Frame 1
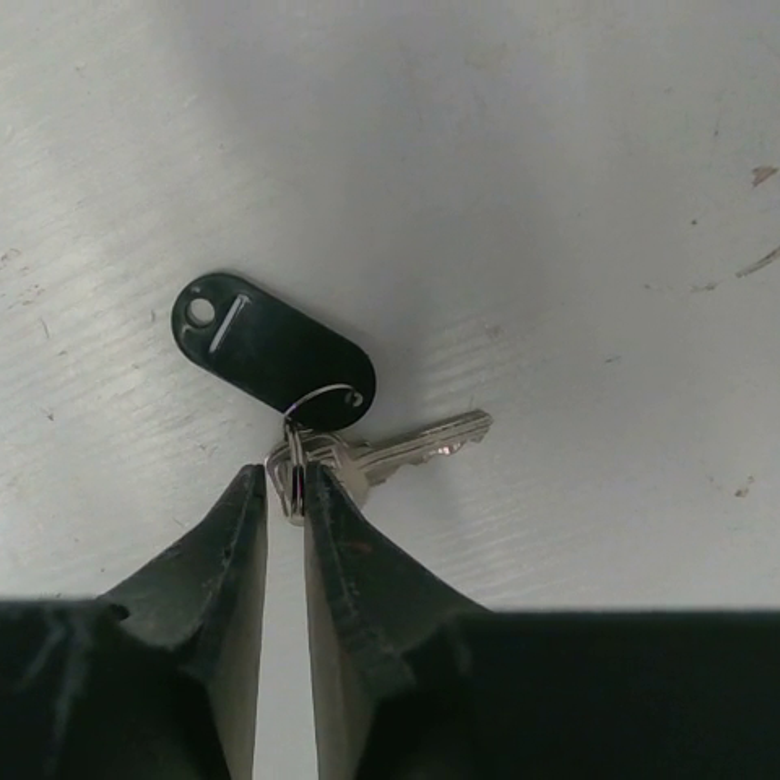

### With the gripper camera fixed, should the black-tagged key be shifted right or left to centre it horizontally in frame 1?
Right

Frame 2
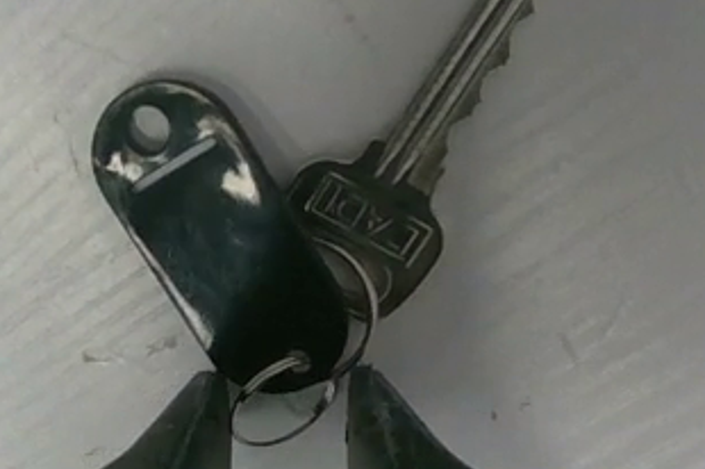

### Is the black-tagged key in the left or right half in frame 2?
Left

